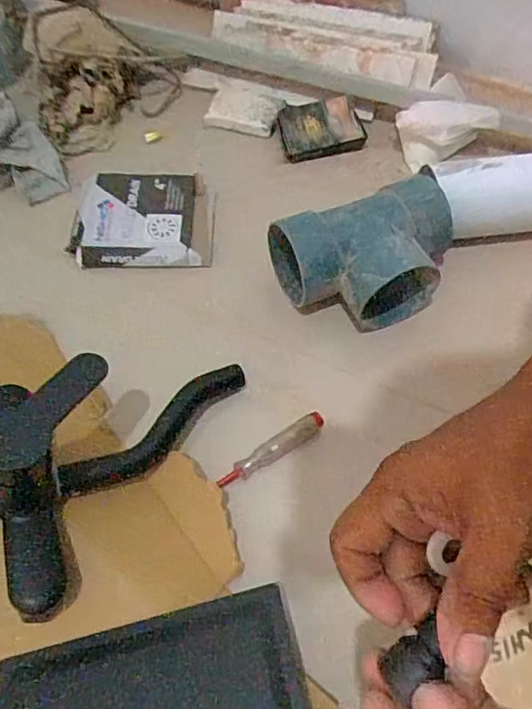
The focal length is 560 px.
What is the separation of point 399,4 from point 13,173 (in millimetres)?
510

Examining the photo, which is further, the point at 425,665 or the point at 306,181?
the point at 306,181

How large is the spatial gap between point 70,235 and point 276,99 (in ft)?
0.995

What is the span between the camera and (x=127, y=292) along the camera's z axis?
0.541 metres

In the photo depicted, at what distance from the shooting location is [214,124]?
2.159 feet

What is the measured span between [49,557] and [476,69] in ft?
2.391

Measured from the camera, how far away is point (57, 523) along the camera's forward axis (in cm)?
38.8

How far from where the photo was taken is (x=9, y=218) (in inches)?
22.62

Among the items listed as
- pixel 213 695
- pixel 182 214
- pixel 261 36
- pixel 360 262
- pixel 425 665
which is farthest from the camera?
pixel 261 36

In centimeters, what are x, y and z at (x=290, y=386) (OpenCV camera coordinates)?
(2.2, 2.9, 50.0)

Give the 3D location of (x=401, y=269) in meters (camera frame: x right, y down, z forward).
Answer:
(0.113, -0.071, 0.466)

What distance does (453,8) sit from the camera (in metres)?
0.682

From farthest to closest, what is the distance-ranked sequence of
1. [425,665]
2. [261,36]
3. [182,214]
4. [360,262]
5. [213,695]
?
[261,36], [182,214], [360,262], [213,695], [425,665]

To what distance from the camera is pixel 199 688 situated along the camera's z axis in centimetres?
34.9

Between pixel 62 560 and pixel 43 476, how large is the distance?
2.29 inches

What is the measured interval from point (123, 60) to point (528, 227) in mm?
489

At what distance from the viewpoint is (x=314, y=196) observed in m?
0.628

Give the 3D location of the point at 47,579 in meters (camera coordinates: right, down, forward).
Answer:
(-0.144, 0.149, 0.368)

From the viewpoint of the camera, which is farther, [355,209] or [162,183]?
[162,183]

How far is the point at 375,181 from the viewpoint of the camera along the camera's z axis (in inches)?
24.80

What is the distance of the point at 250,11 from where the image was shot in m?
0.708

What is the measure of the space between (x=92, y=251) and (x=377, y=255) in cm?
27.6

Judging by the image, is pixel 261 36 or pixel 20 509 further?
pixel 261 36
